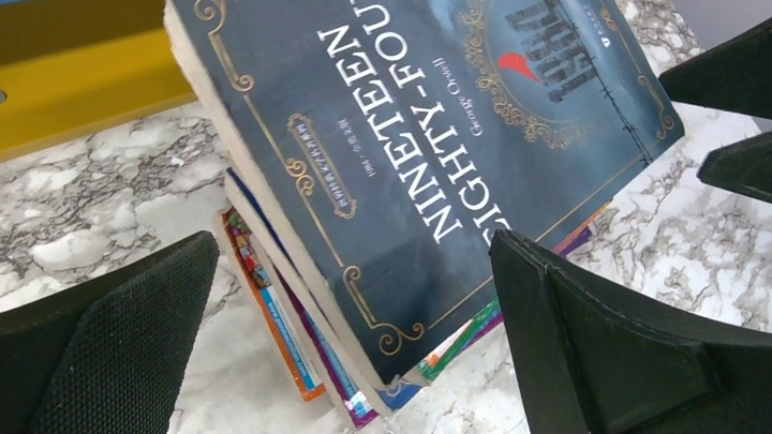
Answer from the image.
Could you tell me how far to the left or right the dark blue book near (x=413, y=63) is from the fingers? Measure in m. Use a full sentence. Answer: The side offset from the fingertips to the dark blue book near (x=413, y=63) works out to 0.022 m right.
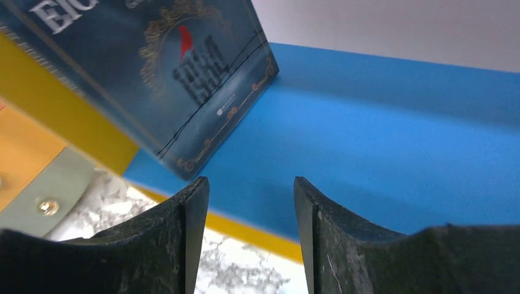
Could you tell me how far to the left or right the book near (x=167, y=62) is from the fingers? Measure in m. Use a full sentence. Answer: The side offset from the fingertips to the book near (x=167, y=62) works out to 0.059 m left.
